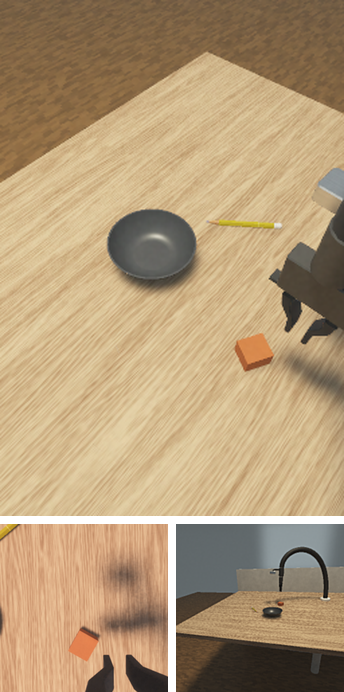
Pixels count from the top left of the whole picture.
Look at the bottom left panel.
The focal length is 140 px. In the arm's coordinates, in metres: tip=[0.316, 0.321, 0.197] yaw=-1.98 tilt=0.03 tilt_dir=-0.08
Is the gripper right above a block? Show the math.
Block: at (83, 644)
Spot straight below the gripper: (105, 638)
Offset right in the picture: about -0.041 m
Offset up in the picture: about -0.005 m
Picture right, in the arm's axes = (cos(yaw), sin(yaw)) = (cos(-1.98), sin(-1.98)) = (-0.398, -0.917)
Picture up, in the arm's axes = (-sin(yaw), cos(yaw)) = (0.917, -0.398)
Move = offset right * picture right + offset up * picture up = -0.041 * (-0.398, -0.917) + (-0.005) * (0.917, -0.398) = (0.012, 0.040) m
Target = tip + move = (0.316, 0.321) + (0.012, 0.040) = (0.328, 0.361) m
Length of the move = sqrt(0.012^2 + 0.040^2) = 0.042 m
Lined up (within 0.02 m)? 0.042 >= 0.02, so no
